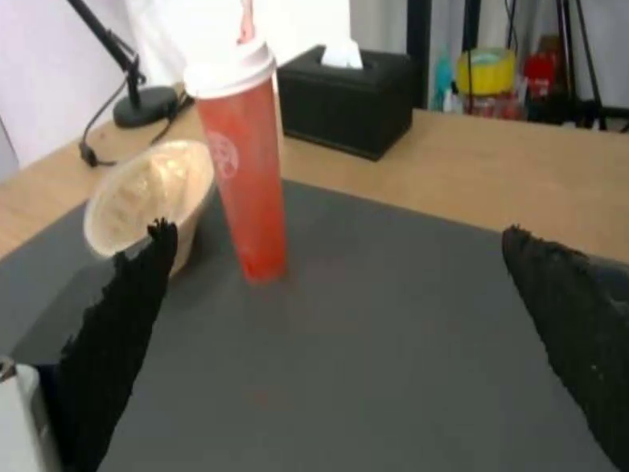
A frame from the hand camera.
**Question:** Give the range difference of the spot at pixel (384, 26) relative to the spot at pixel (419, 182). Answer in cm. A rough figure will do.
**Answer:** 31 centimeters

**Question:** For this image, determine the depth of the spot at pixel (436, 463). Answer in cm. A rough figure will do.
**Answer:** 29 centimeters

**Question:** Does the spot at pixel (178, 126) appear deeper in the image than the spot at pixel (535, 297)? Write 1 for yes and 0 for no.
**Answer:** 1

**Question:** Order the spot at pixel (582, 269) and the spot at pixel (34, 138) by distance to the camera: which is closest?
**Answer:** the spot at pixel (582, 269)

